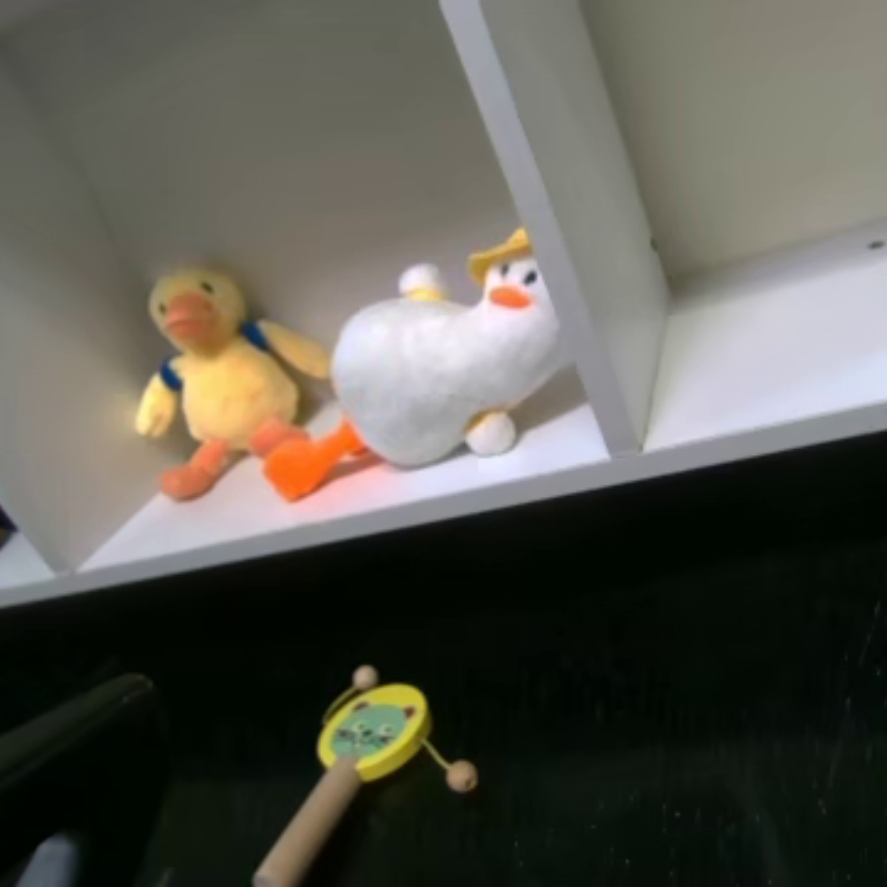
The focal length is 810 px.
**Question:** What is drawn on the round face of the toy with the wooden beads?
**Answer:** A green cat face

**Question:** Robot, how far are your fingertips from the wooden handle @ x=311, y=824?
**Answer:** 261 mm.

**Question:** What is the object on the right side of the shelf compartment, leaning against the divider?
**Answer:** It is a white plush bird with an orange beak and a yellow hat.

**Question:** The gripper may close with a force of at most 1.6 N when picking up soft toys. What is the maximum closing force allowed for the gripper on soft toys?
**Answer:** The maximum closing force allowed is 1.6 N.

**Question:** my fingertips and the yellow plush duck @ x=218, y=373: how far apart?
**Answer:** 415 mm.

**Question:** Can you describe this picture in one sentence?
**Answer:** Two plush birds, one yellow and one white, sit in a white shelf compartment above a dark area where a small yellow rattle drum with a wooden handle is visible.

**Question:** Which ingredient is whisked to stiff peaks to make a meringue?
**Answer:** Egg whites

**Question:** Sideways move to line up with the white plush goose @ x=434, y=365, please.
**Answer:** Left 55 mm.

